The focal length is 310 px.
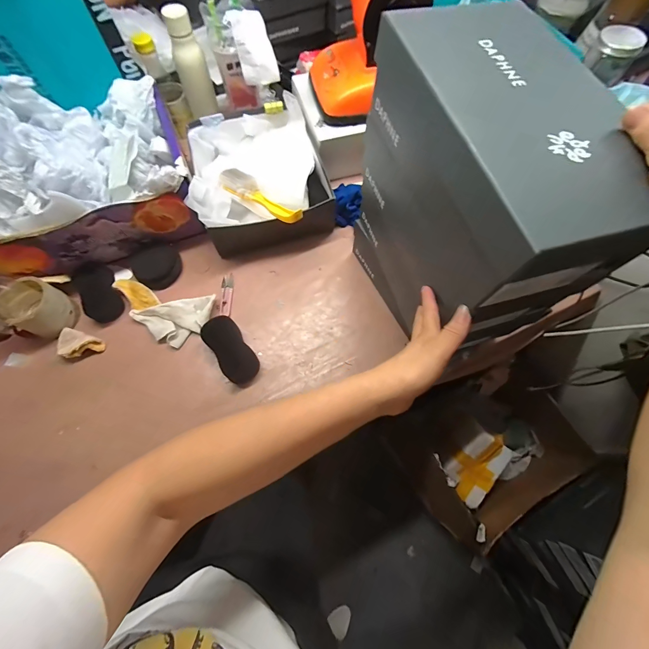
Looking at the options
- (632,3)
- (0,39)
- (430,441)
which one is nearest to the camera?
(0,39)

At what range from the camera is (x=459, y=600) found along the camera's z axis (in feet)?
3.204

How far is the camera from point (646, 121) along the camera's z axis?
0.767ft

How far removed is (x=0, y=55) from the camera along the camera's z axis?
20.62 inches

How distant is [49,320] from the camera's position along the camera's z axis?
0.538 m

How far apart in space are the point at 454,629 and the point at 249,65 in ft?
5.356

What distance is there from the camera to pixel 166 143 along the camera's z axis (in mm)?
599

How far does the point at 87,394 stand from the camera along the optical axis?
0.551m

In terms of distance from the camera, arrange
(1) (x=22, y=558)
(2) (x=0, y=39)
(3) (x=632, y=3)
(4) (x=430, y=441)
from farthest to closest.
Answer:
(4) (x=430, y=441) > (3) (x=632, y=3) > (2) (x=0, y=39) > (1) (x=22, y=558)

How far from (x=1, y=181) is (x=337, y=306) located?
1.928 feet

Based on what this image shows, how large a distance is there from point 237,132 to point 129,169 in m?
0.277

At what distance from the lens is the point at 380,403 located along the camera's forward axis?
0.930 ft

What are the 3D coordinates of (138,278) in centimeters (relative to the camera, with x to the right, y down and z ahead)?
(-38.2, -9.5, 63.0)

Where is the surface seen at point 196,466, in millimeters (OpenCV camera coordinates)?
(-99, 110, 237)

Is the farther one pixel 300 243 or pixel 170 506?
pixel 300 243

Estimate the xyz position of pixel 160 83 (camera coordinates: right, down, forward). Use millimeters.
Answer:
(-366, -540, 686)

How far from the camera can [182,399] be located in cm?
55.0

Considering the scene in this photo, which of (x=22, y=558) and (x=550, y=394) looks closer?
(x=22, y=558)

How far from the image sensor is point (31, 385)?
555mm

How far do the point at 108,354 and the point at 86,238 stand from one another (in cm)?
21.9

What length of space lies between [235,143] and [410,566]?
4.716 ft

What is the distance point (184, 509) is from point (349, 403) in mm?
155

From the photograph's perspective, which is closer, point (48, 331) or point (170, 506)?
point (170, 506)
